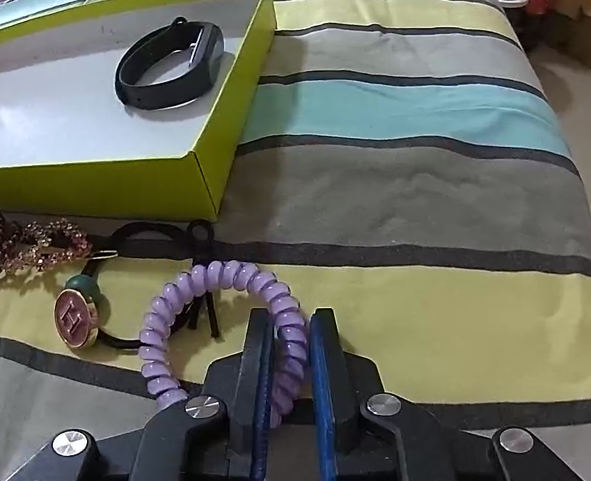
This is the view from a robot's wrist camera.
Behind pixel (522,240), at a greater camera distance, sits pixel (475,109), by 3.8 cm.
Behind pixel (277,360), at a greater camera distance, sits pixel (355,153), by 4.6 cm.
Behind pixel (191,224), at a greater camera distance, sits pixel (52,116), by 5.4 cm.
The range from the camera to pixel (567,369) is 10.9 cm.
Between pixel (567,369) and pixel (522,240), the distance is 4.8 cm.
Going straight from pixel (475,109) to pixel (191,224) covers 13.1 cm.
